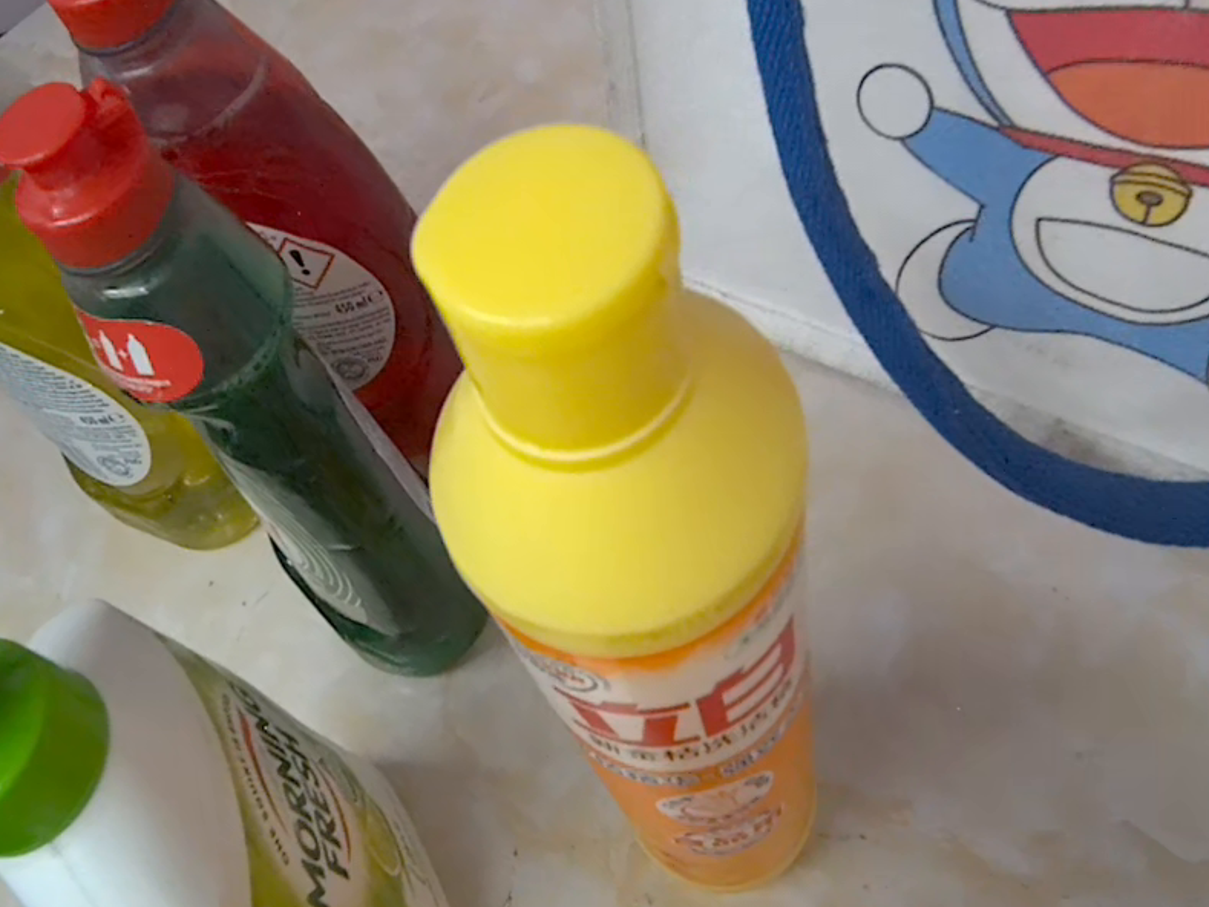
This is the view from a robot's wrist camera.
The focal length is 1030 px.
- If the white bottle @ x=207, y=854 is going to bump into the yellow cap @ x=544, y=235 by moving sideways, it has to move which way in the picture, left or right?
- Right.
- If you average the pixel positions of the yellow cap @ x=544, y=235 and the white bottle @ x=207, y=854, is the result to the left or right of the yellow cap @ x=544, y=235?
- Left.
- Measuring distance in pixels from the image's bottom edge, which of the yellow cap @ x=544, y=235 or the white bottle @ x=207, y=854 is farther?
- The yellow cap.
